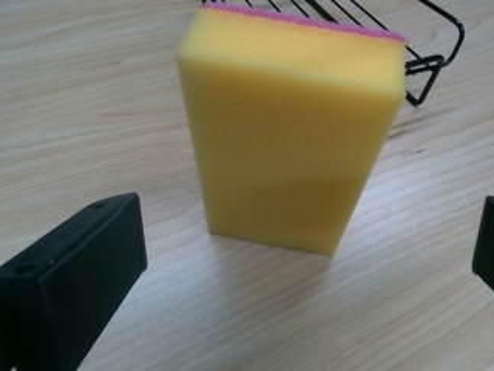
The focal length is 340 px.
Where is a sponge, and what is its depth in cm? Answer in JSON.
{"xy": [292, 81], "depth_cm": 10.1}
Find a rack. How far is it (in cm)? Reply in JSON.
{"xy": [420, 65], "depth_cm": 22.6}
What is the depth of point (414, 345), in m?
0.159
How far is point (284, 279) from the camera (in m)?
0.174
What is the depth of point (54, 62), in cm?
26.1
